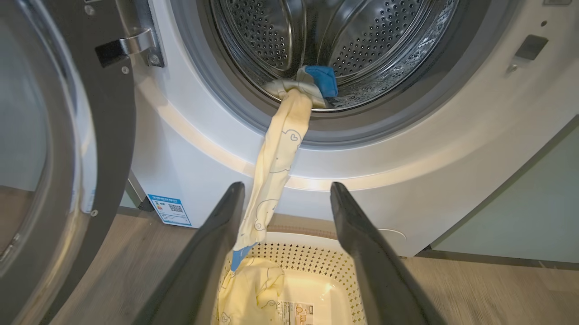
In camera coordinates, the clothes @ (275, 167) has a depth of 319 mm.
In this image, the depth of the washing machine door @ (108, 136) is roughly 216 mm.
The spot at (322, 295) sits 458 mm from the camera.
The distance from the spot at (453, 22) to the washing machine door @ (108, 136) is 381 mm.
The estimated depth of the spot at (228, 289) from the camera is 384 mm.
